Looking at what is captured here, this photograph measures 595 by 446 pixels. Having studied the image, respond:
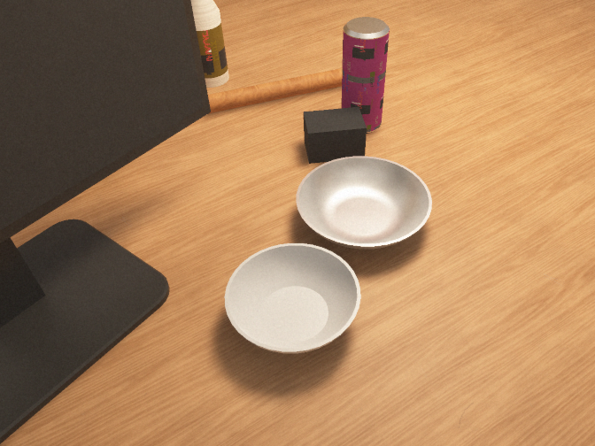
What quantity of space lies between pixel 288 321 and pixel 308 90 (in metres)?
0.387

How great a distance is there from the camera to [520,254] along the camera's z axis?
20.14 inches

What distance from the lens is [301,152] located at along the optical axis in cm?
64.5

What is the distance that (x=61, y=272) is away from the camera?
0.506 metres

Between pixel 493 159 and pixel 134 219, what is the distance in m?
0.424

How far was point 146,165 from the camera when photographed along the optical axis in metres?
0.638

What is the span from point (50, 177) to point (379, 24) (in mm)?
388

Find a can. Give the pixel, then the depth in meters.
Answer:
(365, 67), 0.600 meters

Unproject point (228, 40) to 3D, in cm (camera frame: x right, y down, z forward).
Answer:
(-11.5, -30.8, 87.8)

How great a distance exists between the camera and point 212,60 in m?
0.739

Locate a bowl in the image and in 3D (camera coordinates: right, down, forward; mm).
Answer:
(364, 202), at (74, -23, 570)

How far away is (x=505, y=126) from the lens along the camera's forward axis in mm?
670

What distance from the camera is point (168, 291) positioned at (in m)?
0.491

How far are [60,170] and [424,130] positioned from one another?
0.438 m

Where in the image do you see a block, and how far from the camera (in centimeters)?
(334, 134), 60.3 centimeters

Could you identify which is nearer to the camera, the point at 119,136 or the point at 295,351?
the point at 295,351

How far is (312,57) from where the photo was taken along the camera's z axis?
82.3 cm

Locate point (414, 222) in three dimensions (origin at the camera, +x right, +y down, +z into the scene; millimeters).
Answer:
(120, 0, 526)

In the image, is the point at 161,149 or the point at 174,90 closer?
the point at 174,90
